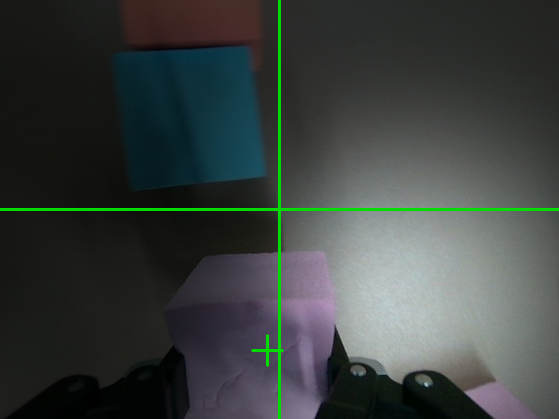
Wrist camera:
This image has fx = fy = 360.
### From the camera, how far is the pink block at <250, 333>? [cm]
Maybe 11.7 centimeters.

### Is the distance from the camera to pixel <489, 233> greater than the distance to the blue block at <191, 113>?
yes

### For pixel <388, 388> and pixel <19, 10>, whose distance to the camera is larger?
It's pixel <19, 10>.

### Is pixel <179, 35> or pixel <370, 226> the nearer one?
Pixel <179, 35> sits closer.

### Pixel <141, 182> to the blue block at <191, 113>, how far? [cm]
About 3.7 centimeters, straight-line.

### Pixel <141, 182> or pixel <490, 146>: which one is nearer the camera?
Pixel <141, 182> is closer to the camera.

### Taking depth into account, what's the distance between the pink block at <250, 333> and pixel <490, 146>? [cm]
Close to 19.8 centimeters.

